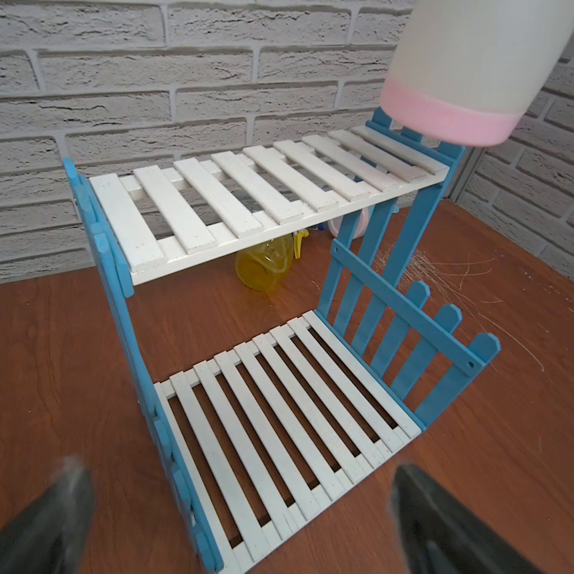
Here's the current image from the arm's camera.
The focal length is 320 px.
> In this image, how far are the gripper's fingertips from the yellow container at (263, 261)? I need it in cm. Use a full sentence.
The gap between the jaw tips and the yellow container at (263, 261) is about 44.0 centimeters.
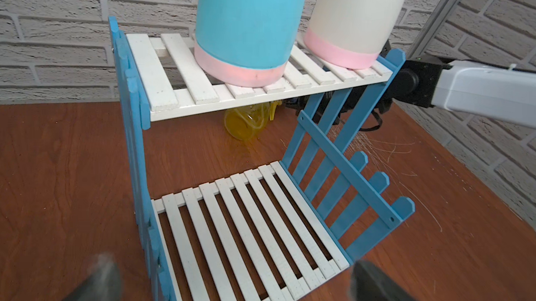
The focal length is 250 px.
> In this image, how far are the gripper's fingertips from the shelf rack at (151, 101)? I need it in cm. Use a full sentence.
The gap between the jaw tips and the shelf rack at (151, 101) is about 11.5 centimeters.
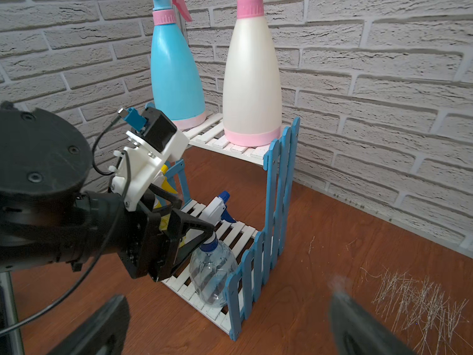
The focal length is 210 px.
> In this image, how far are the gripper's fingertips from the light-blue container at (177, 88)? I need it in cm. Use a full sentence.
The gap between the jaw tips and the light-blue container at (177, 88) is about 31.3 centimeters.
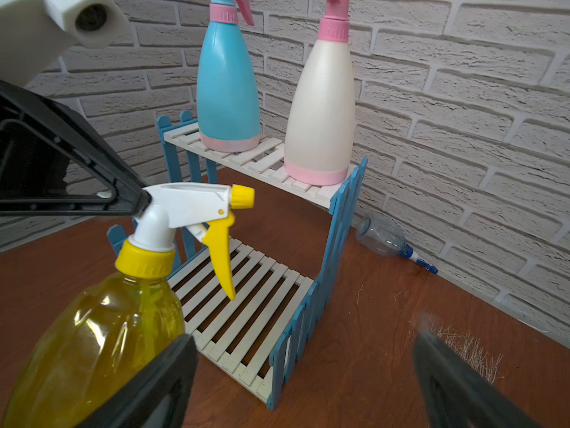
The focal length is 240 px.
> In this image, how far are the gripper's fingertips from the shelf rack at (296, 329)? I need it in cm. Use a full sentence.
The gap between the jaw tips and the shelf rack at (296, 329) is about 23.1 centimeters.
